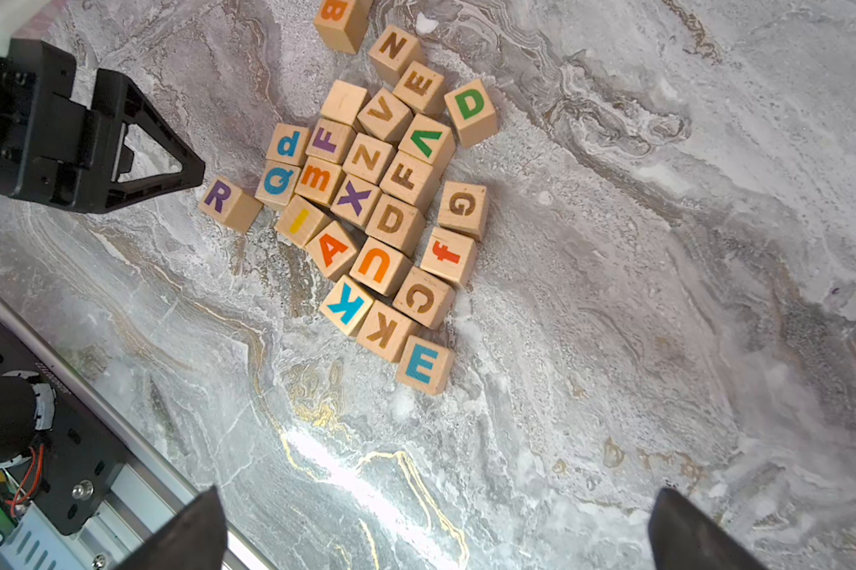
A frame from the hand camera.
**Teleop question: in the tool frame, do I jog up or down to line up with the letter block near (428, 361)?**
For pointing at the letter block near (428, 361), the required vertical shift in the end effector's frame is down.

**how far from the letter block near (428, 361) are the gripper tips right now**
Straight-line range from the fingertips to the letter block near (428, 361): 18.4 cm.

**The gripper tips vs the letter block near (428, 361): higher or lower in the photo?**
In the photo, the gripper tips appear lower than the letter block near (428, 361).

